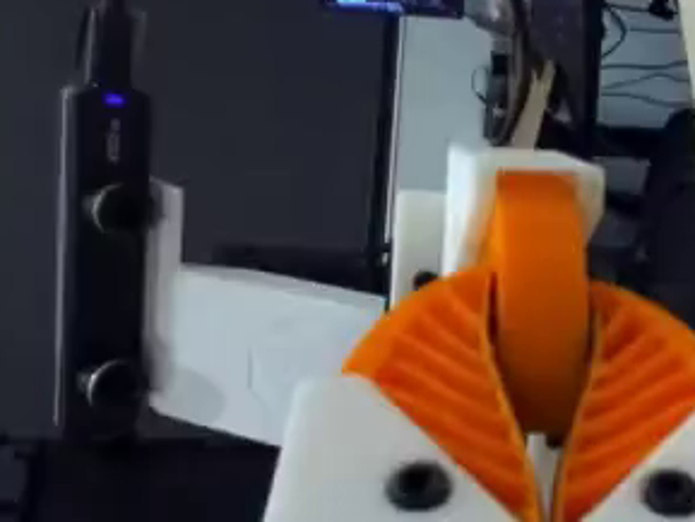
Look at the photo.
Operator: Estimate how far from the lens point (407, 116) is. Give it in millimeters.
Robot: 2375 millimeters
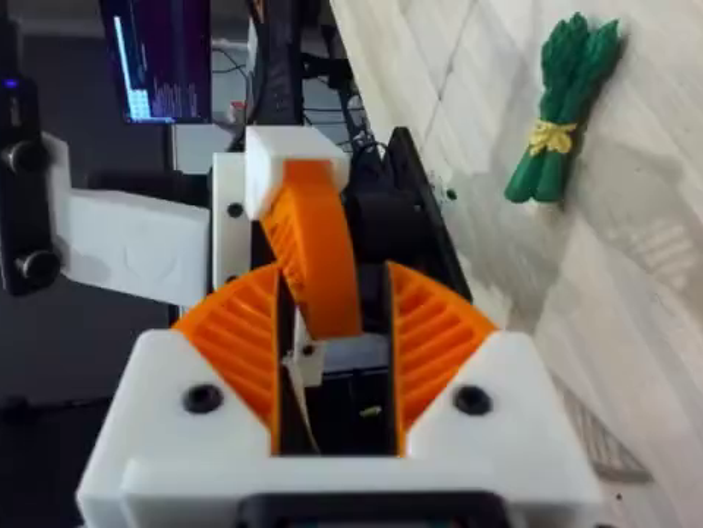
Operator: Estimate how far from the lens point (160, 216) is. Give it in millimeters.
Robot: 284 millimeters
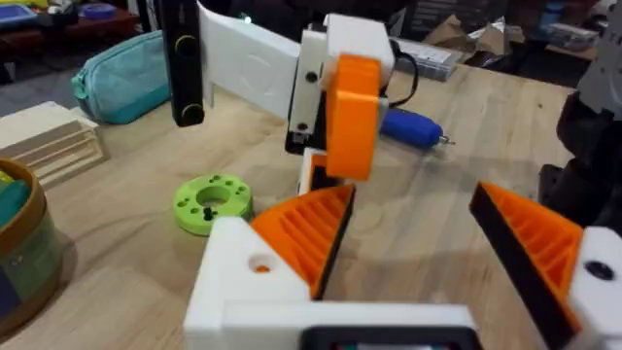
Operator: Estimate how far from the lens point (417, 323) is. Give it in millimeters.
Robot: 87 millimeters
